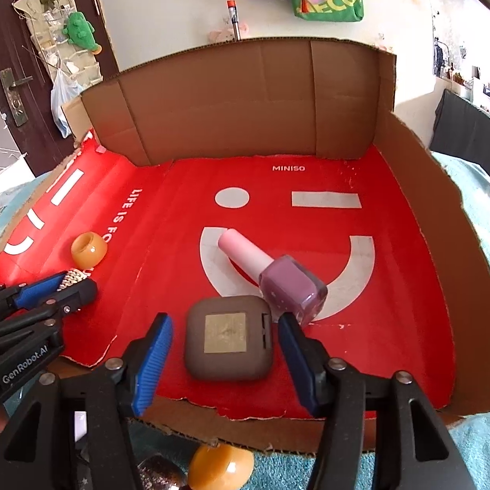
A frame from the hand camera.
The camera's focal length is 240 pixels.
The brown square compact at column 228, row 343: how wide?

roughly 4.6 cm

Distance of the purple nail polish bottle at column 286, row 280 relative to the brown square compact at column 228, row 343?

roughly 4.4 cm

What distance is the purple nail polish bottle at column 286, row 280 from the camera at?

roughly 12.0 cm

